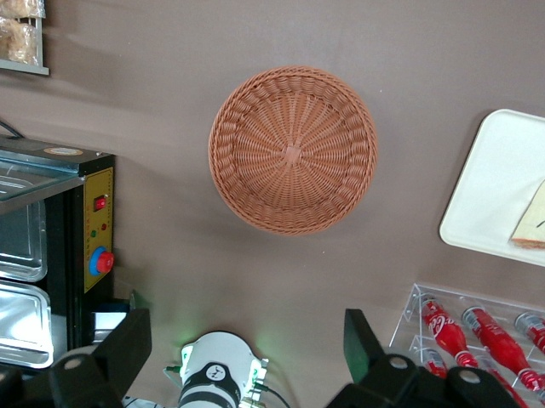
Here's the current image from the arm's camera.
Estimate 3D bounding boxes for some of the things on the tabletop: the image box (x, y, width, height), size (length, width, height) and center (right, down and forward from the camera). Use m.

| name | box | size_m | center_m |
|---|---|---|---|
| round wicker basket | [209, 66, 168, 169] | [0.284, 0.283, 0.052] | [0.036, -0.093, 0.602] |

